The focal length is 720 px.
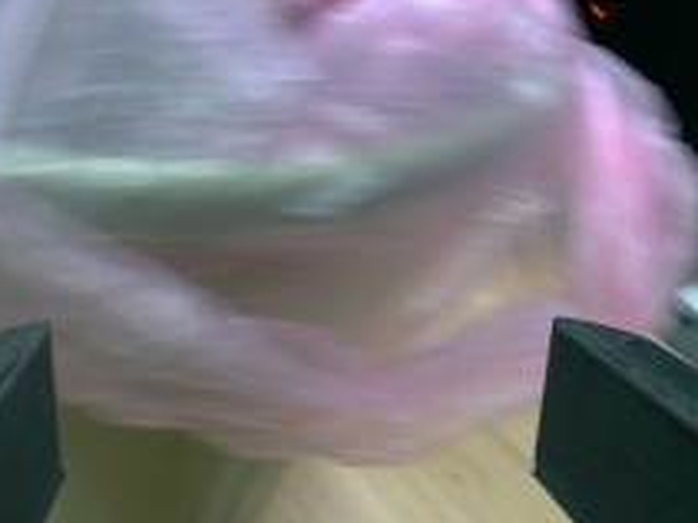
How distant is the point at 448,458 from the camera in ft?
1.085

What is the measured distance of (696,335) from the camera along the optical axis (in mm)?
1610

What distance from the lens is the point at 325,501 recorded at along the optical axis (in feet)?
0.968

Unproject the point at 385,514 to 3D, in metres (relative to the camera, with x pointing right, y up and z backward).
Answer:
(0.015, -0.106, -0.299)

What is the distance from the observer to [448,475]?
1.064 feet

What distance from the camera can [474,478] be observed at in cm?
32.7

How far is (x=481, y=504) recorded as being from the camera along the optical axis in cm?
31.7

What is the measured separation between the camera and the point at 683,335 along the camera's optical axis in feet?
5.247

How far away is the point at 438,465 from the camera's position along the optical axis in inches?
12.87

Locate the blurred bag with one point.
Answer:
(236, 117)
